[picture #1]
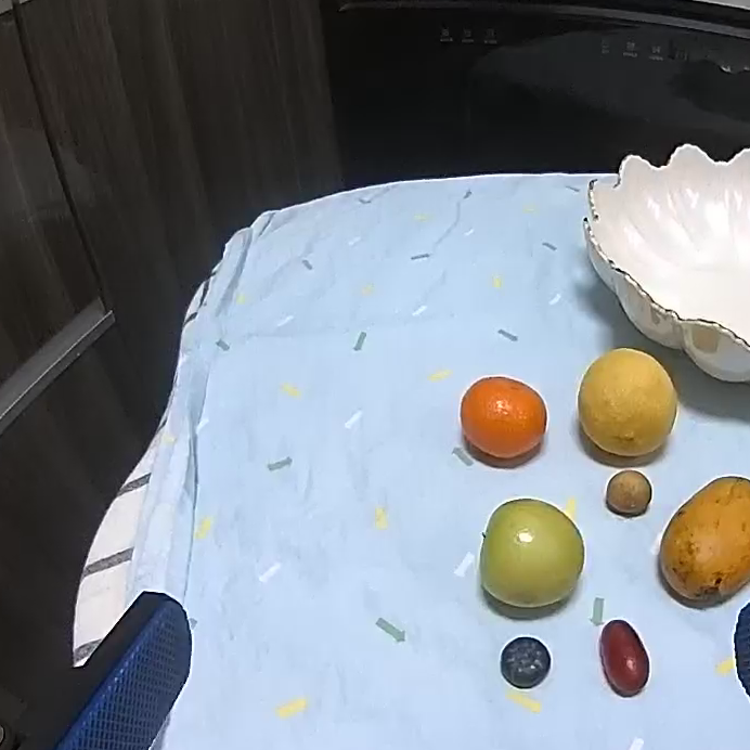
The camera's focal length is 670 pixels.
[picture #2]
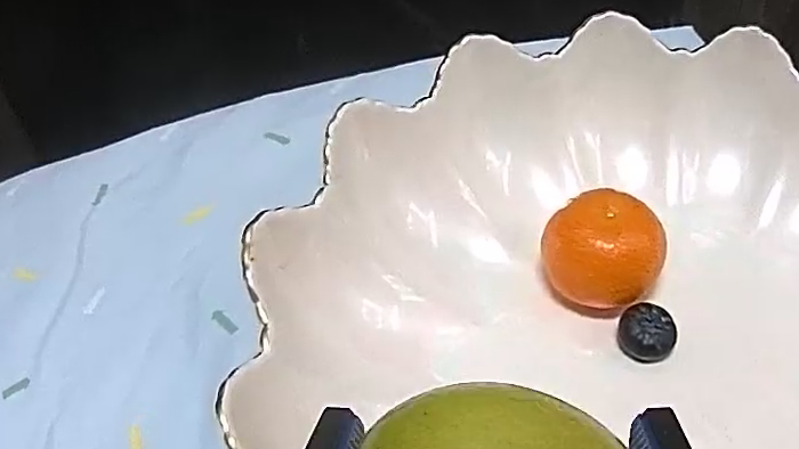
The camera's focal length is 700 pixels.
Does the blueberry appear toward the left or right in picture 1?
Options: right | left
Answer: right
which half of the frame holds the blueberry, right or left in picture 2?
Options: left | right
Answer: right
